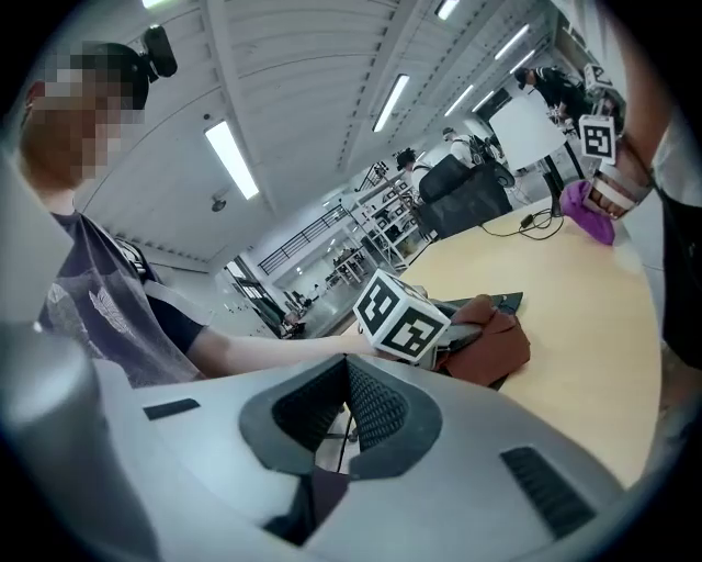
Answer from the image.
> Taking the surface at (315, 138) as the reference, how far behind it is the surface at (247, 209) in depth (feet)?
Looks like 1.4 feet.
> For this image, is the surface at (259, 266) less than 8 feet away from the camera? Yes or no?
no
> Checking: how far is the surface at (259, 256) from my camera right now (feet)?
Roughly 12.7 feet.
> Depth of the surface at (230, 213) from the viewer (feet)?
Roughly 7.8 feet.
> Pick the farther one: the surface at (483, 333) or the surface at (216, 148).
My answer is the surface at (216, 148).
